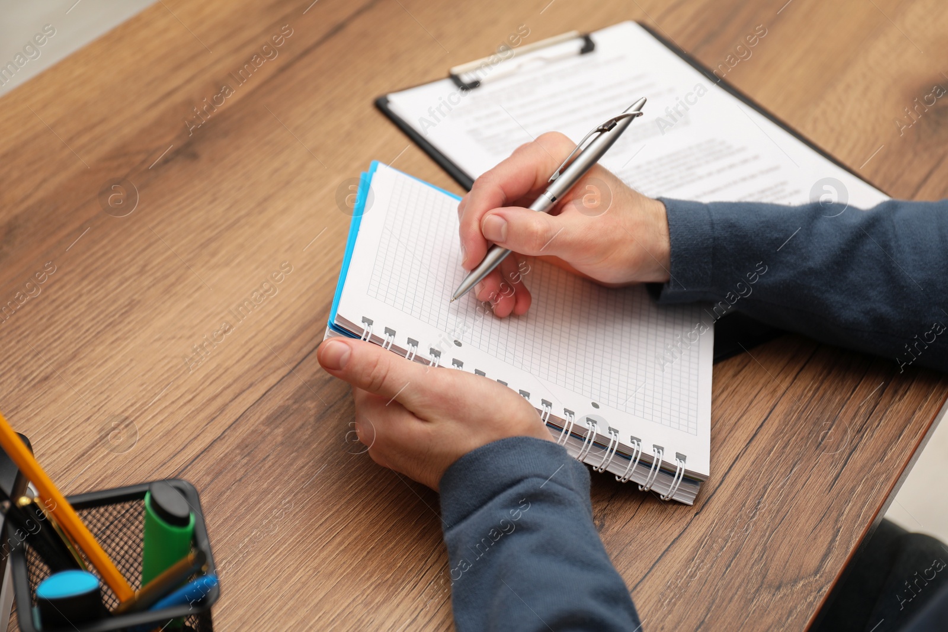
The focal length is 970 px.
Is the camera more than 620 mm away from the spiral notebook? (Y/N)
N
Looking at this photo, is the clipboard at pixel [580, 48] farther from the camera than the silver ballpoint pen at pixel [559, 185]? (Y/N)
Y
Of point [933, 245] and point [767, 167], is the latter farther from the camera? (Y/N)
Y
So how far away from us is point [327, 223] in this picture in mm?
It's roughly 509 mm from the lens.
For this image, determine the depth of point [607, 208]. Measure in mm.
Looks like 483 mm.
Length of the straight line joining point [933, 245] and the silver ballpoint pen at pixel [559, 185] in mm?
I get 196 mm.
